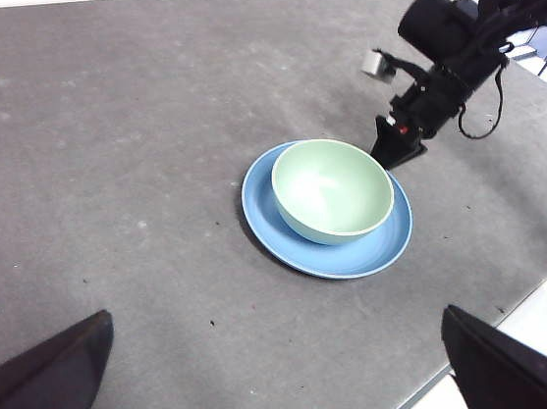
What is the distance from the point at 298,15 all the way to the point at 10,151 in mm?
623

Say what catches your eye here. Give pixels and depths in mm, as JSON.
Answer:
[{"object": "bowl", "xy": [331, 188], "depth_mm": 549}, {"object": "plate", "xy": [297, 252], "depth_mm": 478}]

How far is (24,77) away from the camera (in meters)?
0.596

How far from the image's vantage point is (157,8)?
801mm

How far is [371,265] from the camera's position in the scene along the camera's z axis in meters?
0.481

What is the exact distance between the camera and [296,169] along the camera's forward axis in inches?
20.88

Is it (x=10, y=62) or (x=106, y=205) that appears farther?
(x=10, y=62)

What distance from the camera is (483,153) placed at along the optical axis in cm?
70.6

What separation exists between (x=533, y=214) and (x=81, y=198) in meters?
0.590

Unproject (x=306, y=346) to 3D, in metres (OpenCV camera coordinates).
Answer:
(0.031, 0.133, 0.414)

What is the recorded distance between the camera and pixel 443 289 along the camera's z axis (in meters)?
0.496

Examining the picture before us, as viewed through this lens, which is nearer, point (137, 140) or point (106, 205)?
point (106, 205)

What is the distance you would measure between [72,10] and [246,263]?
1.810 feet

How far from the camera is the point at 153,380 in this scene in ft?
1.200

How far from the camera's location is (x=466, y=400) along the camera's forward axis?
0.351ft

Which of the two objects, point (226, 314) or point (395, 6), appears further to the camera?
point (395, 6)

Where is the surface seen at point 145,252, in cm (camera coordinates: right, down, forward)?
(-12.8, 4.8, 44.8)

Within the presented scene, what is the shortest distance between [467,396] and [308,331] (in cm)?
32.7
